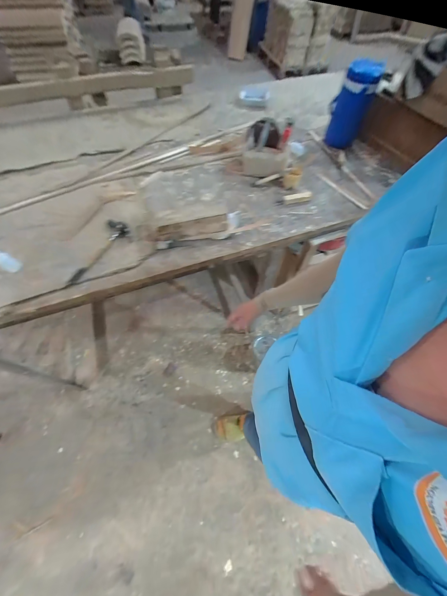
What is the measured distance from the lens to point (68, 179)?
832 mm

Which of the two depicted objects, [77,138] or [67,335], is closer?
[77,138]

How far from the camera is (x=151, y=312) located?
1546 millimetres

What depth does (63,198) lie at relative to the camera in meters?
0.765

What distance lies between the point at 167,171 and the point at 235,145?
322mm

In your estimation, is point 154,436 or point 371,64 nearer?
point 371,64

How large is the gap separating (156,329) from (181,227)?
2.975ft

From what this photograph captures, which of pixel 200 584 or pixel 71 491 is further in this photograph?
pixel 71 491

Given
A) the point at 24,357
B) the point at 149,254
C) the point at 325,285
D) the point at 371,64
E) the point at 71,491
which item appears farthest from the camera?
the point at 24,357

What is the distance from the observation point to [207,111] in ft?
3.715

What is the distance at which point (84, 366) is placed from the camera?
1325 millimetres

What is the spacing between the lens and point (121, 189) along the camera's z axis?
0.800 m

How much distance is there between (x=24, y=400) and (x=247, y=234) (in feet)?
4.932

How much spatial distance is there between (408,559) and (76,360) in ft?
5.073

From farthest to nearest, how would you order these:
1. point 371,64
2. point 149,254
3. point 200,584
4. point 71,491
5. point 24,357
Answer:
point 24,357, point 71,491, point 200,584, point 371,64, point 149,254

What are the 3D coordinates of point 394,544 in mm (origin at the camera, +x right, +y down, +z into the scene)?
(130, 188, 176)

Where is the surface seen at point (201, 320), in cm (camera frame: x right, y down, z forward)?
(-13.9, 14.3, 147.9)

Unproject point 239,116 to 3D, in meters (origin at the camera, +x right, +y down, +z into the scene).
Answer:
(0.075, -0.840, 1.068)

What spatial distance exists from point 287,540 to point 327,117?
1.860 meters

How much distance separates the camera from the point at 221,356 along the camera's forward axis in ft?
4.461

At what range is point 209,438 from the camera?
1.166m

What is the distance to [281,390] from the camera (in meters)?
0.352

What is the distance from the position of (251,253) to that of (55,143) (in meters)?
1.045
